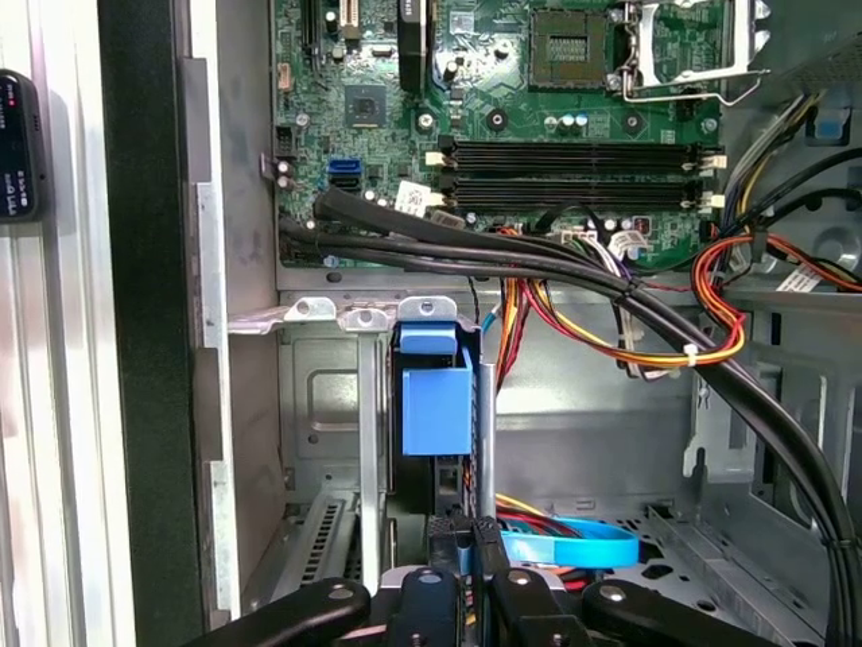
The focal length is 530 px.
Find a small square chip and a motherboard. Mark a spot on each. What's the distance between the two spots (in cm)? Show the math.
Small square chip: at (567, 39), depth ≈ 28.6 cm
Motherboard: at (477, 111), depth ≈ 28.8 cm
Difference across the image ≈ 6.2 cm
Depth difference = 28.8 - 28.6 = 0.2 cm
Total distance = sqrt(difference across the image^2 + depth difference^2) = sqrt(6.2^2 + 0.2^2) = 6.2 cm
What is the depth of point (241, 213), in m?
0.241
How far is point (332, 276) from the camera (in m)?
0.303
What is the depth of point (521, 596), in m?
0.102
